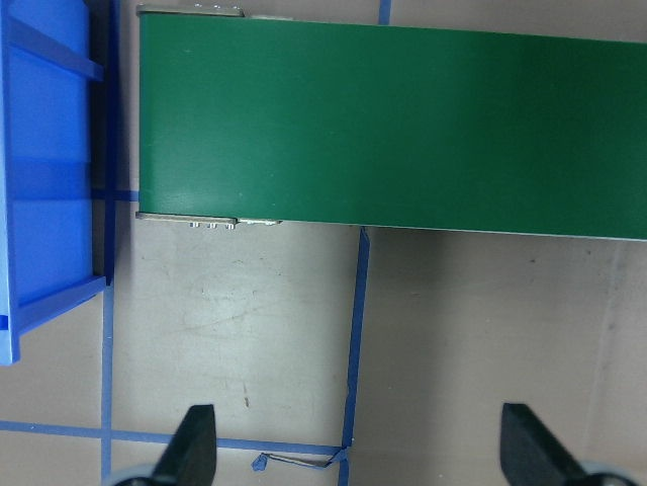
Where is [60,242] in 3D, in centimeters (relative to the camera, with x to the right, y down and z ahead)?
(-21.6, -0.2, 38.0)

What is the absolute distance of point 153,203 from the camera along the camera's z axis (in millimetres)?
366

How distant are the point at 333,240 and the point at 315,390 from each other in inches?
5.84

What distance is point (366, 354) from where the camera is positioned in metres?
0.454

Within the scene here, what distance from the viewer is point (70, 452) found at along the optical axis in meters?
0.467

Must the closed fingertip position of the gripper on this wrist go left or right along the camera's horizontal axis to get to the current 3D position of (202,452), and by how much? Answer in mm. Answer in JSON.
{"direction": "left", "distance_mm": 47}

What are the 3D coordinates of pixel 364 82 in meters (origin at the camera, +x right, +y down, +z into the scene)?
(0.029, -0.123, 0.356)

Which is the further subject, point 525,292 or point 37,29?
point 525,292

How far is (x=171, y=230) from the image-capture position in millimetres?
439

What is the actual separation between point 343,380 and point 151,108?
29.7 centimetres

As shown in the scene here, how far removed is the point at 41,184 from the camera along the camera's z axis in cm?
35.1

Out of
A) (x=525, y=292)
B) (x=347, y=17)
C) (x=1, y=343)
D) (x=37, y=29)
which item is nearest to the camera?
(x=1, y=343)

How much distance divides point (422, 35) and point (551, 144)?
13.0cm

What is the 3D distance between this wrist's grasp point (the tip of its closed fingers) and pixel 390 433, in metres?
0.335

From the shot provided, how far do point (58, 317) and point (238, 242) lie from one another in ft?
0.620

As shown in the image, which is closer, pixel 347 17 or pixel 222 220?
pixel 222 220

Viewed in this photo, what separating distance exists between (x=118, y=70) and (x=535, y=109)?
1.166 feet

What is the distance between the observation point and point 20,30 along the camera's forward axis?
0.999ft

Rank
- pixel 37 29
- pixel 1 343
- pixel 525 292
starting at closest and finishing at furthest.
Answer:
pixel 1 343, pixel 37 29, pixel 525 292

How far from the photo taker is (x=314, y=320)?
45.0 centimetres

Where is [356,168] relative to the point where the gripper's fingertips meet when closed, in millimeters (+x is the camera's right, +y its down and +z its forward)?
(11, -117, 204)

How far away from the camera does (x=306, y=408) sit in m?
0.461

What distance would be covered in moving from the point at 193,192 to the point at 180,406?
0.225 meters

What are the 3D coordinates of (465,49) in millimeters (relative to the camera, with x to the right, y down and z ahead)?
(105, -147, 353)

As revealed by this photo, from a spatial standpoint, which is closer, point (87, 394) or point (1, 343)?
point (1, 343)

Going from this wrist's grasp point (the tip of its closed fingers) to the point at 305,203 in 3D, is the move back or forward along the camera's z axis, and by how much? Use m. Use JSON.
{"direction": "forward", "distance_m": 0.206}

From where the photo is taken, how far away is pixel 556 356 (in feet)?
1.491
